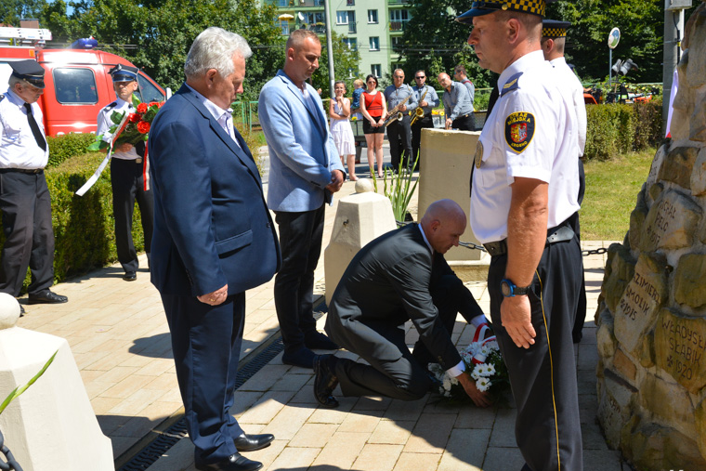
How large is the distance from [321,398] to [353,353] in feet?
1.35

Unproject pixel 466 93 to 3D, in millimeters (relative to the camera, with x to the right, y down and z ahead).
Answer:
(2099, -2621, 13252)

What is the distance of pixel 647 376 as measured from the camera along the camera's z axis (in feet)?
9.95

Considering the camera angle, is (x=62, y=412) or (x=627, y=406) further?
(x=627, y=406)

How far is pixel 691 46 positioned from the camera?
2940 mm

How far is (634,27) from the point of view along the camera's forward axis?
137 ft

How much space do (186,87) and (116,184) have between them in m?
4.29

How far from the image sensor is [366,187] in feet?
18.5

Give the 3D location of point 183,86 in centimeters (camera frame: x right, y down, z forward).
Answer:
(-78, -69, 336)

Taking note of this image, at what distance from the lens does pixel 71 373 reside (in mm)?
2444

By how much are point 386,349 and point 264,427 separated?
788 millimetres

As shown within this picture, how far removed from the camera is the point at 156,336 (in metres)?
5.60

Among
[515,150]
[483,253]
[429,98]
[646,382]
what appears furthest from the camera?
[429,98]

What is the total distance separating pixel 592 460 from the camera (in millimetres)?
3257

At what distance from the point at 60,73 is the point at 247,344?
11932 millimetres

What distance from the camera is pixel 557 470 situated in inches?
99.9

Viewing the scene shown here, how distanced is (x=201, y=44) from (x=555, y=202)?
1.77 m

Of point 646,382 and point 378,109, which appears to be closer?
point 646,382

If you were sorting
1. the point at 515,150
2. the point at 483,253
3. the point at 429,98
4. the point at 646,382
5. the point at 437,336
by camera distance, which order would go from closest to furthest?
1. the point at 515,150
2. the point at 646,382
3. the point at 437,336
4. the point at 483,253
5. the point at 429,98

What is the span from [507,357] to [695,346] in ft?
2.38

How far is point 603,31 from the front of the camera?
42.7 metres

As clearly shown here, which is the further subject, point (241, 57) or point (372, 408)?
point (372, 408)

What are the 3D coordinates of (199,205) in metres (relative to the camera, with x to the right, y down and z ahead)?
(-0.67, -0.13, 3.15)
